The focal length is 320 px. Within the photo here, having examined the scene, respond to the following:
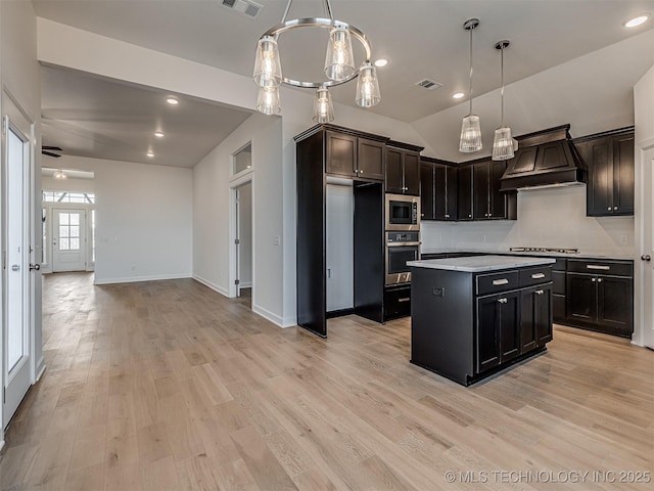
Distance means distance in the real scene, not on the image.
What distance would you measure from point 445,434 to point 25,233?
129 inches

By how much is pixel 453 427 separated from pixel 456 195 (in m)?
4.56

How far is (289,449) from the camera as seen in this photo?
1.84 metres

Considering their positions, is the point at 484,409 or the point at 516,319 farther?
the point at 516,319

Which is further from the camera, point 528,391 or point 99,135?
point 99,135

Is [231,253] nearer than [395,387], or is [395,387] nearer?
[395,387]

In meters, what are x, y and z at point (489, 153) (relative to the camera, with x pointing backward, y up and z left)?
(-5.50, 1.56, -2.78)

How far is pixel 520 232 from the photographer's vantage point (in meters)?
5.22

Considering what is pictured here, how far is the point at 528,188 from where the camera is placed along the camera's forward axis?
184 inches

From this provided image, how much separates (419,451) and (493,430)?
544 mm

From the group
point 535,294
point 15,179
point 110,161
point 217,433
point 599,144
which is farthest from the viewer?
point 110,161

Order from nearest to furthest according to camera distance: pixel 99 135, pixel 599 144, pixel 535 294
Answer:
pixel 535 294, pixel 599 144, pixel 99 135

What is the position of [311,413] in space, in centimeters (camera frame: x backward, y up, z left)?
(-221, -115, 11)

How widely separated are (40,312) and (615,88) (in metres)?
6.36

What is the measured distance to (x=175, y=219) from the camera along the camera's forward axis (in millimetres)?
8742

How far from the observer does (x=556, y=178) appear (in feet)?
14.0

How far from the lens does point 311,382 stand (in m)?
2.68

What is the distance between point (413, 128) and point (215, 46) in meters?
3.64

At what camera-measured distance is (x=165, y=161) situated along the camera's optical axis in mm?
8117

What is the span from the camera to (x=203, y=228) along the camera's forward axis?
786 centimetres

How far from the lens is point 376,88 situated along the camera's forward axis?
6.68 ft

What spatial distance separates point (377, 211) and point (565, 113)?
2.79 meters

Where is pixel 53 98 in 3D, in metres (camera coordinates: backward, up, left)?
(-4.46, 2.03, 3.78)
